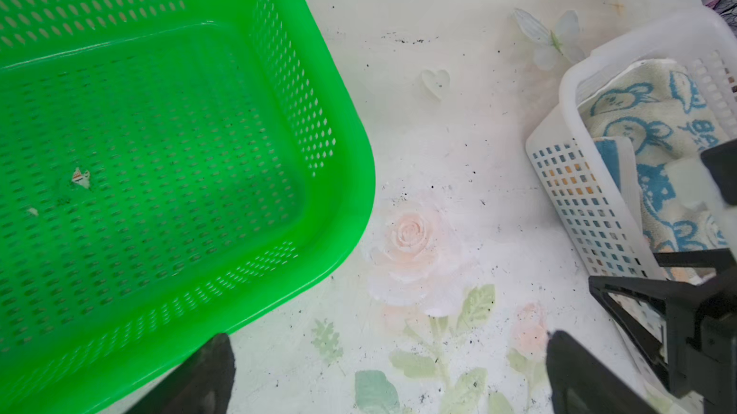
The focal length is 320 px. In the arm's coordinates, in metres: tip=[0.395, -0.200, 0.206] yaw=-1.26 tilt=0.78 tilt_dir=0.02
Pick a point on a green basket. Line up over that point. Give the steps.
Green basket: at (145, 144)
Going straight down, the gripper lands at: (327, 299)
Error right in the image ~ -0.149 m
Error up in the image ~ 0.114 m
Image right, in the arm's axes = (cos(yaw), sin(yaw)) = (cos(-1.26), sin(-1.26)) = (0.306, -0.952)
Image up, in the arm's axes = (-sin(yaw), cos(yaw)) = (0.952, 0.306)
Move = error right * image right + error up * image up = -0.149 * (0.306, -0.952) + 0.114 * (0.952, 0.306) = (0.063, 0.177) m
Goal = tip + move = (0.395, -0.200) + (0.063, 0.177) = (0.458, -0.023) m
Distance to move = sqrt(0.063**2 + 0.177**2) = 0.188 m
Already lined up (within 0.02 m)? 0.188 >= 0.02, so no
